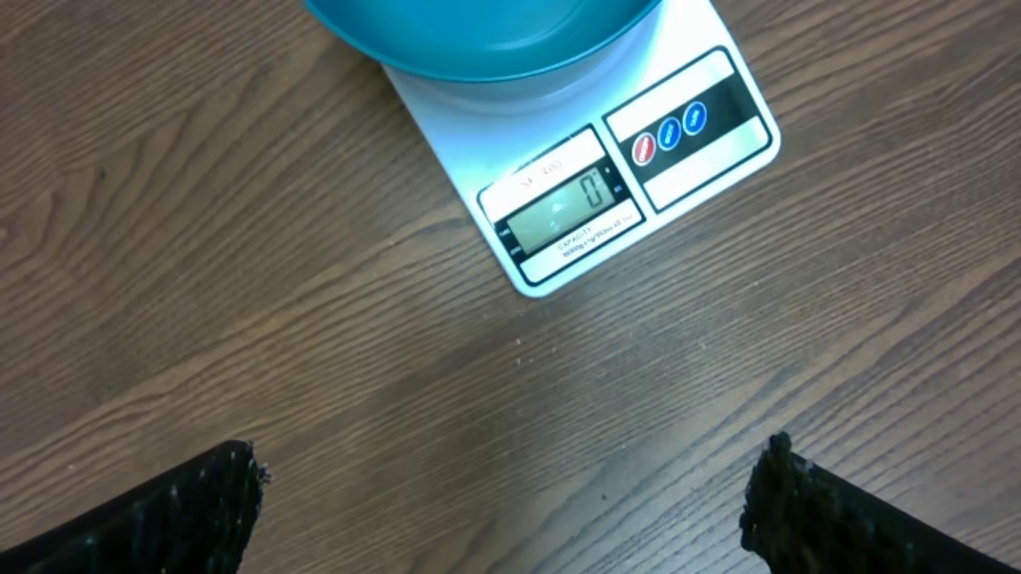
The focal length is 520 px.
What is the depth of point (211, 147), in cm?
28.9
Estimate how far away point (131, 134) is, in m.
0.29
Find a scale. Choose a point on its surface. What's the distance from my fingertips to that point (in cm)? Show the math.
Where the fingertips would meet: at (507, 472), depth ≈ 9.5 cm
Scale: at (591, 149), depth ≈ 25.5 cm
Forward = object depth - fingertip depth = 25.5 - 9.5 = 16.0 cm
Right of the fingertips ≈ 4.0 cm
Down from the fingertips ≈ -10.2 cm
Distance = √(forward² + right² + down²) = √(16.0² + 4.0² + (-10.2)²) = 19.4 cm
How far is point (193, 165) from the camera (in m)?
0.29
